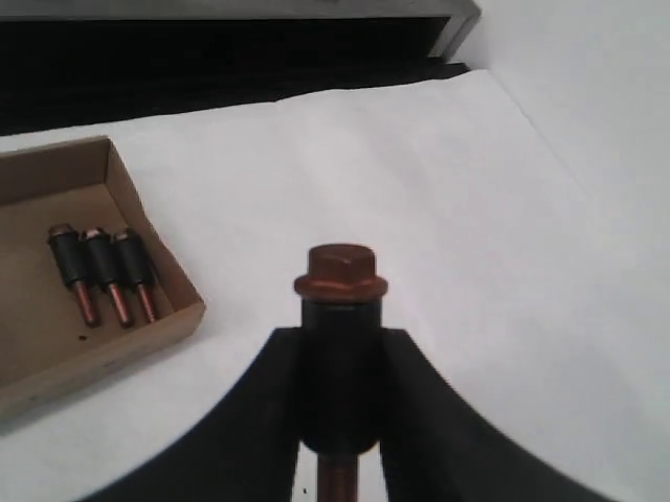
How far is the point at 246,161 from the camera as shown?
458mm

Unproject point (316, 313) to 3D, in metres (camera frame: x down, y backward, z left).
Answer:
(0.017, -0.102, 0.004)

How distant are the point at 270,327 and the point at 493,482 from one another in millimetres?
339

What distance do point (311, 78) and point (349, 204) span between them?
16.7cm

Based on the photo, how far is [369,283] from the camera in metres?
0.105

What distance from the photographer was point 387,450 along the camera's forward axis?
10.1cm

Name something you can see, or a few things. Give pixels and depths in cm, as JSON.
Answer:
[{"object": "black sleeve", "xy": [340, 366], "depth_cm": 10.1}, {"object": "copper-coloured flanged bolt", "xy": [340, 274], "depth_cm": 10.2}]

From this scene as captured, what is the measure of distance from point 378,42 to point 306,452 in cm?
45.9

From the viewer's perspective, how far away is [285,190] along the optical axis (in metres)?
0.459

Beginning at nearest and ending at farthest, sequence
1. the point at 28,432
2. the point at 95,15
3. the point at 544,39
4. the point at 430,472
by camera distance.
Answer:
the point at 430,472 < the point at 28,432 < the point at 95,15 < the point at 544,39

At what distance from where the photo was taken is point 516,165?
2.003 feet

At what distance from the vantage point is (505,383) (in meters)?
0.454

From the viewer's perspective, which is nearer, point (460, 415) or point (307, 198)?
point (460, 415)

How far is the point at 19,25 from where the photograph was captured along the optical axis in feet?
1.262

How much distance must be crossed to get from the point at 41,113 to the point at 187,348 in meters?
0.219

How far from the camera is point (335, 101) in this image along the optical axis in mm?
544

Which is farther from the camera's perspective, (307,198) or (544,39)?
(544,39)

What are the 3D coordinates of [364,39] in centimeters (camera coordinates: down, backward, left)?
(-21.8, -59.7, -3.3)
